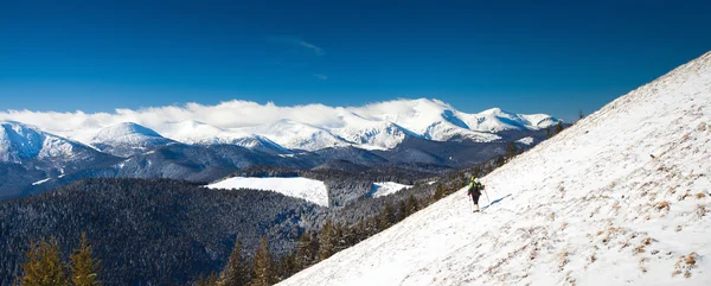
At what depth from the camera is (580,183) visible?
18297 millimetres

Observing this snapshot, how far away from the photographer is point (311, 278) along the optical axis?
92.2 feet

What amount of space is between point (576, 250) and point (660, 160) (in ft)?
26.7

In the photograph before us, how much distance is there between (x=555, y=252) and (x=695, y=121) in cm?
1291

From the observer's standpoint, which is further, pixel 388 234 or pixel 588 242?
pixel 388 234

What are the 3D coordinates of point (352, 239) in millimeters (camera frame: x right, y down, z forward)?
(-519, 16820, 62562)

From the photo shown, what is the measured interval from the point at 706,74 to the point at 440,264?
2754 cm

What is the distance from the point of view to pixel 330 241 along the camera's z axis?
5856cm

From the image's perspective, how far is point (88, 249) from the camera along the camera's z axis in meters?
31.4

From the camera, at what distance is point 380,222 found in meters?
67.1

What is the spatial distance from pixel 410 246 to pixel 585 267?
13.0 metres

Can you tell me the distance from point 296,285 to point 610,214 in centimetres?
2293

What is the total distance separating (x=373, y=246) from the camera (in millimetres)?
28141

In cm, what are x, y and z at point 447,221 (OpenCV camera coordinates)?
(610, 519, 2370)

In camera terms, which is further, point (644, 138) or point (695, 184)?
point (644, 138)

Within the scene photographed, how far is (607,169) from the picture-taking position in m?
18.4

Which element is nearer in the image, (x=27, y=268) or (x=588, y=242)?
(x=588, y=242)

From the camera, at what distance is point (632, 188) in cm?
1395

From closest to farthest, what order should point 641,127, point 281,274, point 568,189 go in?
point 568,189 → point 641,127 → point 281,274

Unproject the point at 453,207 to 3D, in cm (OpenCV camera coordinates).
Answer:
(752, 492, 2747)

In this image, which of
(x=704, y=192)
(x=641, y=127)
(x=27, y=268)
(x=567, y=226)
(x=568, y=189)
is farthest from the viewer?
(x=27, y=268)

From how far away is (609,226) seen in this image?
38.2 feet

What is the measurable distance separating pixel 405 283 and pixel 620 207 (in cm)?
900
